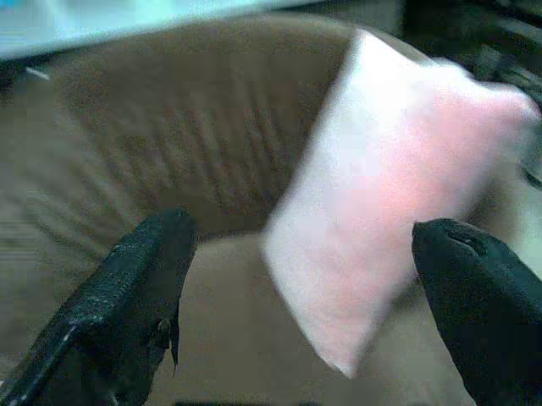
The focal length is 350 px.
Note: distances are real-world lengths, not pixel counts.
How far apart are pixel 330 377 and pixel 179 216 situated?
0.453 meters

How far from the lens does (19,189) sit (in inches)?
19.91

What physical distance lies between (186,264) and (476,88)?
0.348 m

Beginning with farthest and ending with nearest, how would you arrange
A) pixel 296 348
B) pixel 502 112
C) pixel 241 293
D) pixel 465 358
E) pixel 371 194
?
pixel 241 293 → pixel 296 348 → pixel 371 194 → pixel 502 112 → pixel 465 358

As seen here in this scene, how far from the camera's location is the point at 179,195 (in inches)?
25.18

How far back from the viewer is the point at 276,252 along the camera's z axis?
0.513 metres

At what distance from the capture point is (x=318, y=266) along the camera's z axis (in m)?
0.454

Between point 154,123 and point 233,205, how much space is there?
8.09 inches

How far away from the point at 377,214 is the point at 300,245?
127 mm

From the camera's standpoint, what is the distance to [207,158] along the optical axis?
24.36 inches

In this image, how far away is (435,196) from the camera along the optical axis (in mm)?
360

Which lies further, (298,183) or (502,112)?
(298,183)

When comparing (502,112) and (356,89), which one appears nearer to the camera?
(502,112)

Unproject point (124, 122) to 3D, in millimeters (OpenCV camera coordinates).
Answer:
(-250, -135, 576)

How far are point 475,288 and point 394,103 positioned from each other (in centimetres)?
34.3

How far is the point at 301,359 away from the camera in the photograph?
0.483 m

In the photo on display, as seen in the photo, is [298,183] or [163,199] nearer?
[298,183]

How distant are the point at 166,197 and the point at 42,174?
0.634 ft

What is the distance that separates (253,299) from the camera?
1.832 ft

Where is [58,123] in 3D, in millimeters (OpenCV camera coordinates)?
(-341, -127, 545)

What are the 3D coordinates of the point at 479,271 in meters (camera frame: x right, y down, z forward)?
(0.042, 0.014, 0.071)

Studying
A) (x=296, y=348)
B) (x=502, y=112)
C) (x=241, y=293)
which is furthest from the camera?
(x=241, y=293)

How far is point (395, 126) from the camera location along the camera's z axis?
0.374 m
